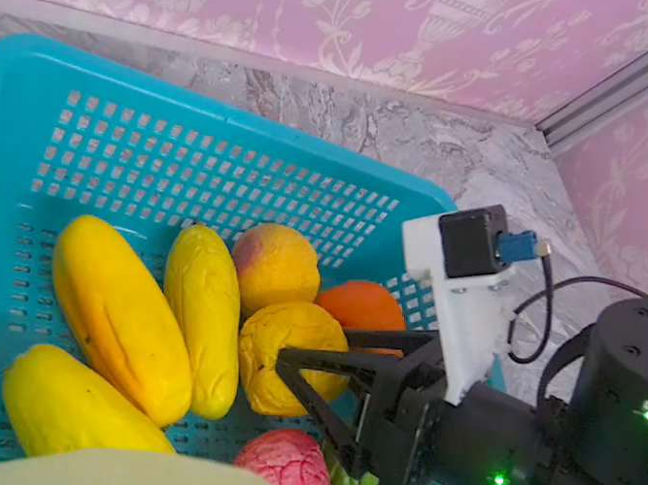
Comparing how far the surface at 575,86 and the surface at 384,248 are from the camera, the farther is the surface at 575,86.
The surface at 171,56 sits 54 cm from the camera.
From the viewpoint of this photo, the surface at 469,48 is 74 cm away.
